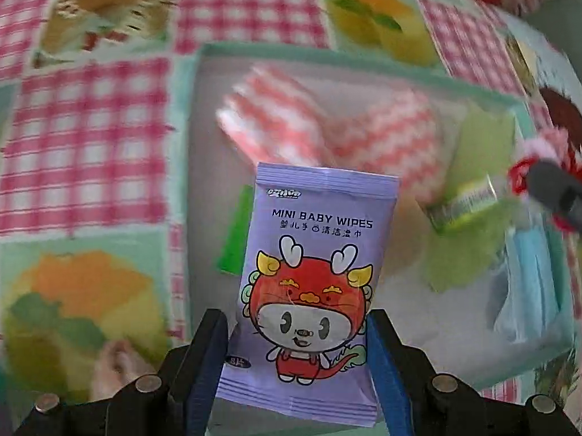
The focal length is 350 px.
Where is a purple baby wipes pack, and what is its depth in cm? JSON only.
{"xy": [317, 237], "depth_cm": 11.5}
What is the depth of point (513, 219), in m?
0.243
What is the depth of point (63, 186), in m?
0.179
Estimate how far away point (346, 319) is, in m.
0.112
